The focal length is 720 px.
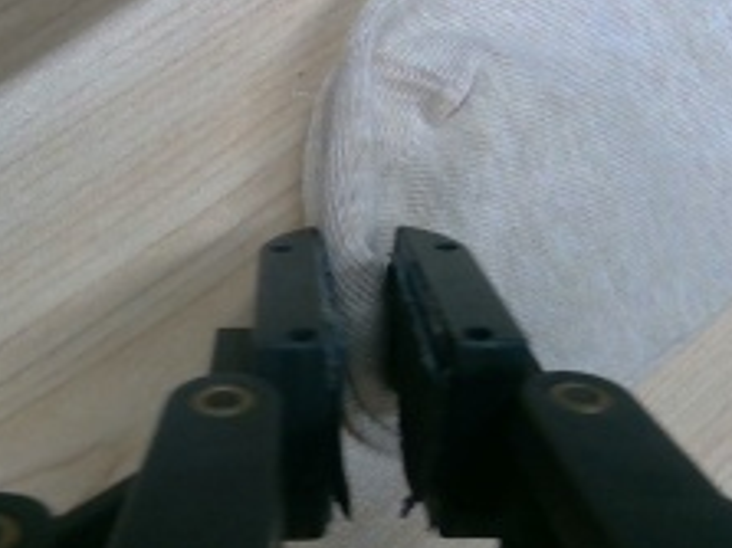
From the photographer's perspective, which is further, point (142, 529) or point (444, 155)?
point (444, 155)

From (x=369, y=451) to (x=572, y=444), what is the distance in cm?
4.3

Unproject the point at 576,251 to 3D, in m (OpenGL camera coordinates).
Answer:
(0.032, 0.003, -0.115)

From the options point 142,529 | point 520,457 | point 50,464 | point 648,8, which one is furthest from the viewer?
point 648,8

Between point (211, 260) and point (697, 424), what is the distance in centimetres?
9.5

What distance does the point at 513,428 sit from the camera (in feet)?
0.25

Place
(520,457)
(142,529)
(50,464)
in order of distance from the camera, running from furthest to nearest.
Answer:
(50,464), (520,457), (142,529)

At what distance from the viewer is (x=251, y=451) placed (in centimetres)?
6.4

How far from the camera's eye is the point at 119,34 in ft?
0.34

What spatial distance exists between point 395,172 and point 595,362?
1.91 inches

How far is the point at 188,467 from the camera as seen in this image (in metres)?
0.06

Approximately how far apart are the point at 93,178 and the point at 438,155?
49 millimetres

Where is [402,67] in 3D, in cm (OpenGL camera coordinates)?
(0.5, 3.0, -10.4)

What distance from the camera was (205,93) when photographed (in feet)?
0.35

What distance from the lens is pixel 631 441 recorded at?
0.07 metres

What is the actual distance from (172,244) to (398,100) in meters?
0.04

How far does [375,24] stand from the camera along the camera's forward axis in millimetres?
114

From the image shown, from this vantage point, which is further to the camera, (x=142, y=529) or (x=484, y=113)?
(x=484, y=113)

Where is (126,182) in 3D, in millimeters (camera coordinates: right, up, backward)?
(-35, 13, -102)

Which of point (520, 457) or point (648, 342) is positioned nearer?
point (520, 457)

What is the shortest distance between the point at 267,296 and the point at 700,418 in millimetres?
95

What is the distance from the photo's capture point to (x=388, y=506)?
0.374 ft

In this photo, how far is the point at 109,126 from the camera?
0.10m
